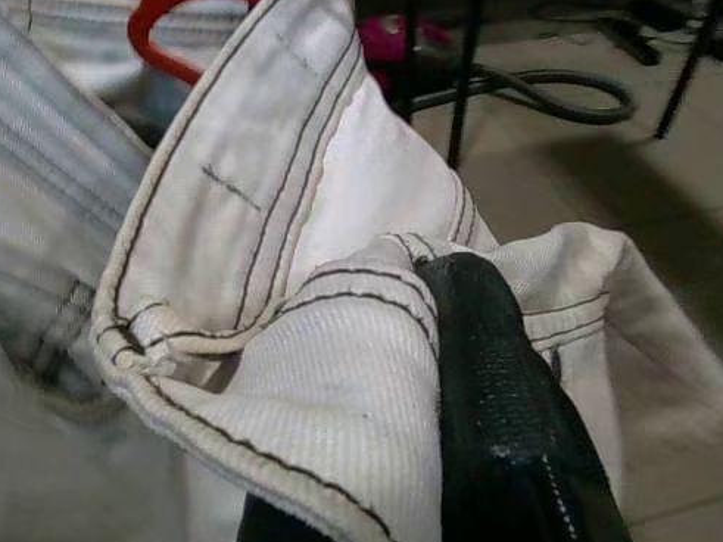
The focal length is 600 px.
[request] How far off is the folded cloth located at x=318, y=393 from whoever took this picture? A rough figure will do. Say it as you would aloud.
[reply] Sixty millimetres.
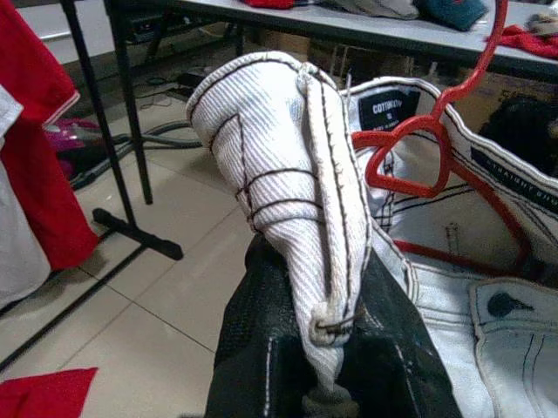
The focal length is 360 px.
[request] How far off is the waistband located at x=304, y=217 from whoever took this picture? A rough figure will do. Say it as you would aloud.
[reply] Sixty-three millimetres.
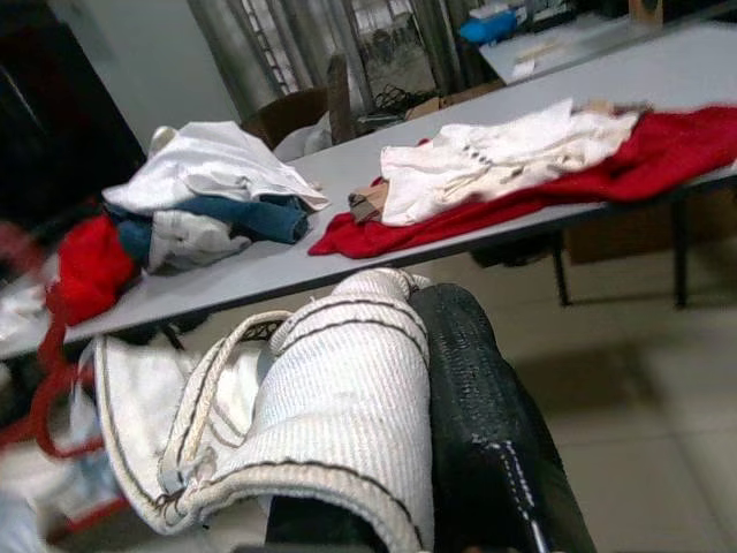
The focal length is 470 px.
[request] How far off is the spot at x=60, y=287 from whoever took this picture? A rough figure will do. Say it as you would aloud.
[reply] Eight hundred twenty-one millimetres.
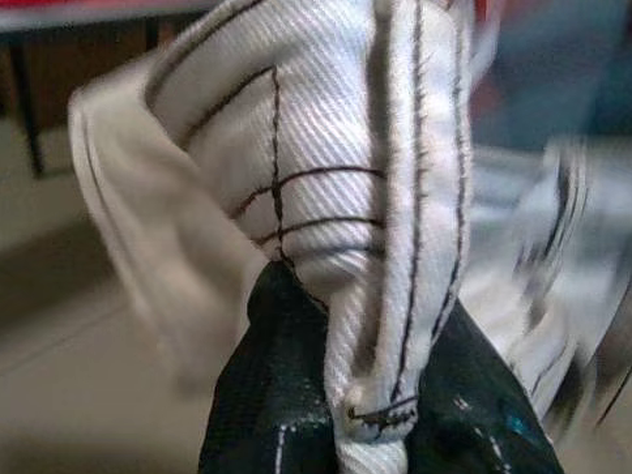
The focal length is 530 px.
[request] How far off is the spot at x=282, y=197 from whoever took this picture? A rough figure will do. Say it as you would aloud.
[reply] Sixty-four millimetres.
